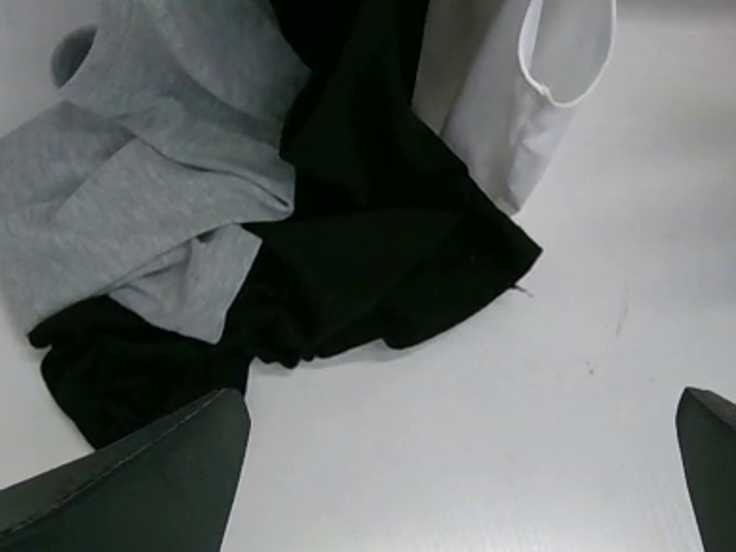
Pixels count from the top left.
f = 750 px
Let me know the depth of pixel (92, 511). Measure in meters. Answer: ~0.094 meters
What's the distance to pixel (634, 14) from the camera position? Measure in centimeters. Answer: ~58.4 centimeters
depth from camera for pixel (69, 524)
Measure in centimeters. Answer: ~8.9 centimeters
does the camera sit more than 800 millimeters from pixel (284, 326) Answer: no
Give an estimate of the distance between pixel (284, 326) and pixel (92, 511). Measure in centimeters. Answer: ~29.1 centimeters
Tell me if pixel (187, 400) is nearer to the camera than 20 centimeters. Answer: no
